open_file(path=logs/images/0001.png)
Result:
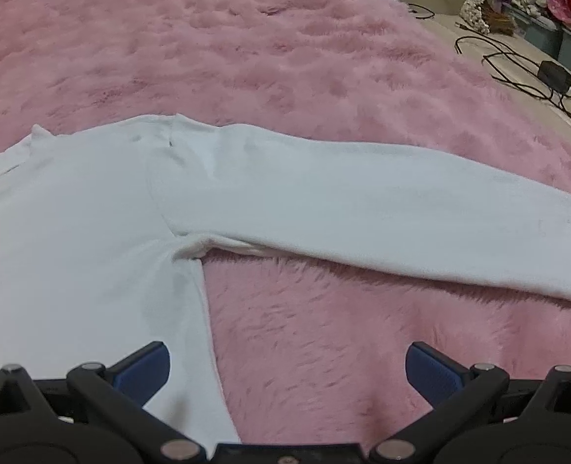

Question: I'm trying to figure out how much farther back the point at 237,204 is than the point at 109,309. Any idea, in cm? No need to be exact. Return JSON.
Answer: {"answer_cm": 6}

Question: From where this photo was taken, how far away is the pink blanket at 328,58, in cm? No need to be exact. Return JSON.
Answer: {"answer_cm": 41}

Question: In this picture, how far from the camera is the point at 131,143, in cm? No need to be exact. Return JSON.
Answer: {"answer_cm": 34}

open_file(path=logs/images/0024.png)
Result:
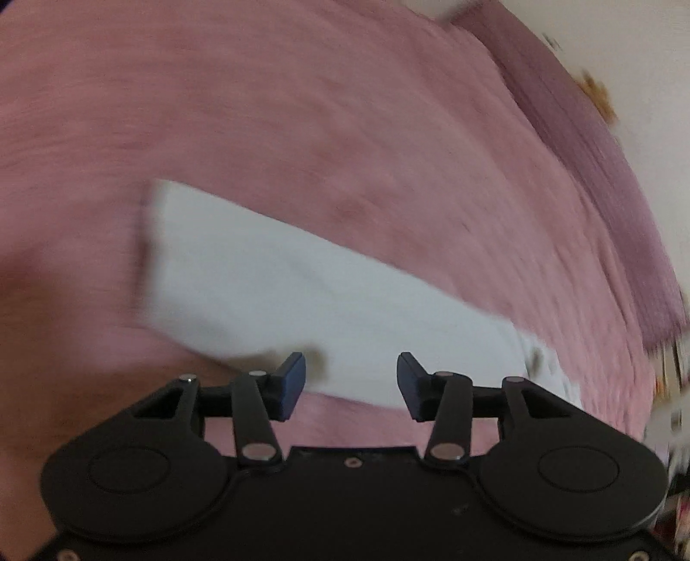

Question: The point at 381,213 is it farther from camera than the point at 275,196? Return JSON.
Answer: {"answer": true}

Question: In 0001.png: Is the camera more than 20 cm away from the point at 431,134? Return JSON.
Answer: {"answer": true}

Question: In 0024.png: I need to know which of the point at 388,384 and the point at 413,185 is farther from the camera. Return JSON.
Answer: {"answer": "point at 413,185"}

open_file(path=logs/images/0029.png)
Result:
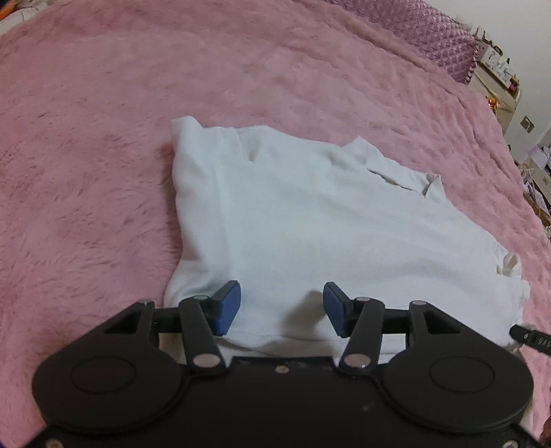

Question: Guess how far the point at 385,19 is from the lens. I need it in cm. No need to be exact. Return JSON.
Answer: {"answer_cm": 88}

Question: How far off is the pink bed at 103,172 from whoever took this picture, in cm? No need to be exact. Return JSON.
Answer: {"answer_cm": 18}

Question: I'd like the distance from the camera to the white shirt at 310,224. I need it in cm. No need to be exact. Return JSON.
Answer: {"answer_cm": 21}

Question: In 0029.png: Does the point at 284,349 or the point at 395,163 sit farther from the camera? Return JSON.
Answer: {"answer": "point at 395,163"}

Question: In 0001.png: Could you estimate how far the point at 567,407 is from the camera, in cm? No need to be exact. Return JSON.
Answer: {"answer_cm": 7}

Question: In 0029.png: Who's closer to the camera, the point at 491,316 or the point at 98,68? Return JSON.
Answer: {"answer": "point at 491,316"}

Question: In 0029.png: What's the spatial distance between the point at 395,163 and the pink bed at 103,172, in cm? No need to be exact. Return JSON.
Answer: {"answer_cm": 35}

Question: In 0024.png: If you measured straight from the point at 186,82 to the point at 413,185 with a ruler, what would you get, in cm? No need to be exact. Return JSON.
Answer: {"answer_cm": 30}

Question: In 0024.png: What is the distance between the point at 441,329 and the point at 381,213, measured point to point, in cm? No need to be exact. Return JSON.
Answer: {"answer_cm": 13}

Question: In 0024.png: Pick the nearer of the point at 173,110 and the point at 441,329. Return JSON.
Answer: {"answer": "point at 173,110"}

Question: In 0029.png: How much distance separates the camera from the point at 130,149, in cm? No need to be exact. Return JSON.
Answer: {"answer_cm": 20}

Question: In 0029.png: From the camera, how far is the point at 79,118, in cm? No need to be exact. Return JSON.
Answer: {"answer_cm": 20}

